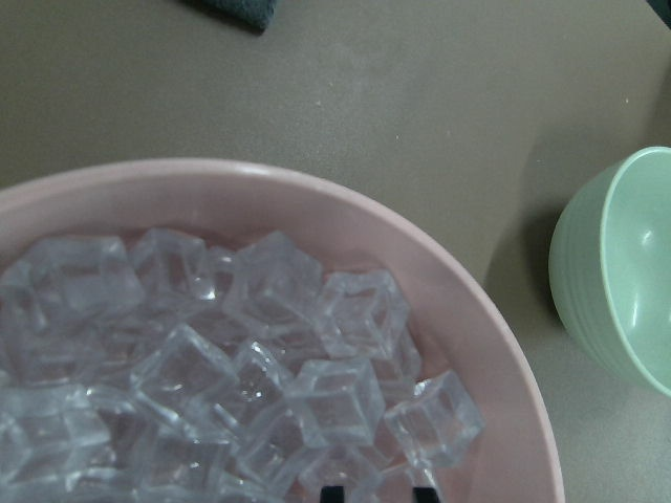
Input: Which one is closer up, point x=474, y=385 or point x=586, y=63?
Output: point x=474, y=385
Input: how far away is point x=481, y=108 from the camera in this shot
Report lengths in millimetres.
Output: about 286 mm
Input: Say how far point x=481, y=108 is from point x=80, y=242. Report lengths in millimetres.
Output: about 226 mm
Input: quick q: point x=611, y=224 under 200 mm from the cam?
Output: no
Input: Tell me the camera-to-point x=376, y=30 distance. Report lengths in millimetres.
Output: about 260 mm
